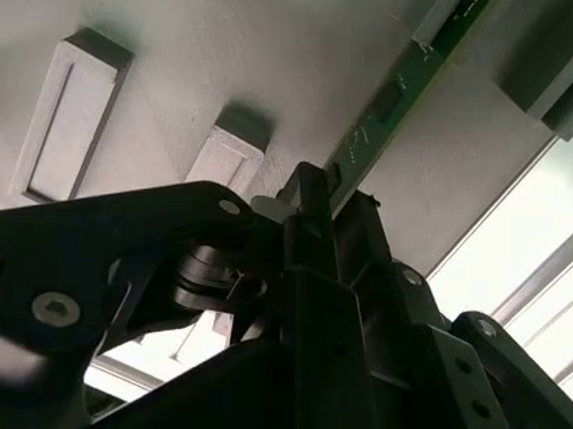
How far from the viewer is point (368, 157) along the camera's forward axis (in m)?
0.143

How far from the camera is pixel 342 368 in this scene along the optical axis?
0.080 m

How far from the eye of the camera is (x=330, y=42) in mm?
155

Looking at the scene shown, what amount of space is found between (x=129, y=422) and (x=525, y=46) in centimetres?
14.2

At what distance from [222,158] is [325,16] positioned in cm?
5.0

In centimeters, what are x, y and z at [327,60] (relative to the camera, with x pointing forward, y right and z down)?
(15.7, 1.2, -4.5)

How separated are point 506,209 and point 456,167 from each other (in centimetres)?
2.7

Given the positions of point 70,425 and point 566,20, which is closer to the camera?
point 70,425

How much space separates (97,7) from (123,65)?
0.017 metres

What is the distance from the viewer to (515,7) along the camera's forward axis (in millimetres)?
147

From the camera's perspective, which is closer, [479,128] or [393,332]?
[393,332]

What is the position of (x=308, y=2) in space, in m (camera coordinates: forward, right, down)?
(0.150, 0.006, -0.059)

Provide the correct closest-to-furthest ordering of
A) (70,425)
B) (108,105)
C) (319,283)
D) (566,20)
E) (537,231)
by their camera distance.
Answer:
(70,425) → (319,283) → (566,20) → (108,105) → (537,231)

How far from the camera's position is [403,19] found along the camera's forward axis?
150mm

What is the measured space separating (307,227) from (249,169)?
0.156 ft

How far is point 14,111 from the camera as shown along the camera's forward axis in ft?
0.561

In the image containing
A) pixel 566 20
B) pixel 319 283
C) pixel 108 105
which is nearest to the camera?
pixel 319 283

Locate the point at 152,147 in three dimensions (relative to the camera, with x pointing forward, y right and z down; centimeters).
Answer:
(17.3, -4.3, -2.1)

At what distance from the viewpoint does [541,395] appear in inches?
4.05

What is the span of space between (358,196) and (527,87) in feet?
0.174

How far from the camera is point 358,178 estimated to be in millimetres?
144

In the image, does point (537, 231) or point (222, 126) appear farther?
point (537, 231)

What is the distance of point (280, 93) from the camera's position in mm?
163
